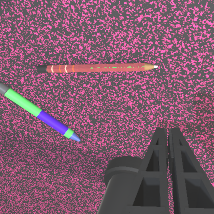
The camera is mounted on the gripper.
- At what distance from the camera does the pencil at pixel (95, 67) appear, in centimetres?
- Approximately 28.7 centimetres.
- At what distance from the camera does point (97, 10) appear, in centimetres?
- Approximately 25.0 centimetres.
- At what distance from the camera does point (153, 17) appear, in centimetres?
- Approximately 23.4 centimetres.
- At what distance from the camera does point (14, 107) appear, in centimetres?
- Approximately 39.8 centimetres.
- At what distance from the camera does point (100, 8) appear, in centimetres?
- Approximately 24.7 centimetres.
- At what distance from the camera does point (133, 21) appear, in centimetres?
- Approximately 24.4 centimetres.
